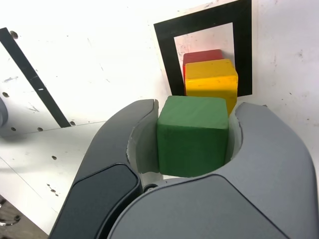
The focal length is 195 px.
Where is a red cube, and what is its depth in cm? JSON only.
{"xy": [202, 56], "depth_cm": 20.5}
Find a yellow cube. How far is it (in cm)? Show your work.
Position in the image: (211, 80)
Endpoints: (185, 86), (237, 86)
Apparent size = 237 - 185 = 52 px
Real size ≈ 3.9 cm
Distance = focal length × real size / apparent size = 195 × 3.9 / 52 = 14.6 cm
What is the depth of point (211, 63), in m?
0.174
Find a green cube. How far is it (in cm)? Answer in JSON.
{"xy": [193, 134], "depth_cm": 10.7}
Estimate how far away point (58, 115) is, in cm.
29.9
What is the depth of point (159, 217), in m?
0.052
